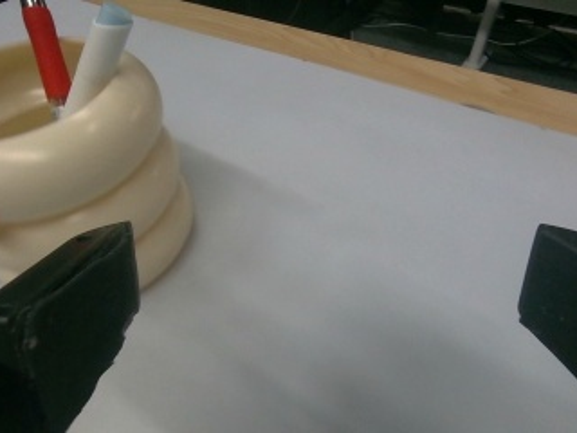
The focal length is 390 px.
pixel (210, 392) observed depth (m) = 0.169
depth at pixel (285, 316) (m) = 0.191
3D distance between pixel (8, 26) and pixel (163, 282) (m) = 0.414
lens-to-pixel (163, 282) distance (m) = 0.205
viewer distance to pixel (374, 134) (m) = 0.282
